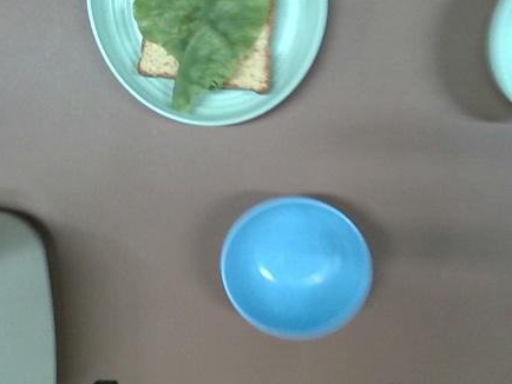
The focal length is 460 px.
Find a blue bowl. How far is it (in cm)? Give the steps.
Position in the image: (297, 265)
Endpoints: (242, 214), (349, 321)
Size in pixels = sqrt((349 - 242)^2 + (321 - 214)^2) = 151 px
True size: about 14.1 cm
Depth = focal length * true size / size in pixels = 460 * 14.1 / 151 = 43.0 cm
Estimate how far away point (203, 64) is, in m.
0.377
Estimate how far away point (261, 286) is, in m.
0.458
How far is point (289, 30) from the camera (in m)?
0.392
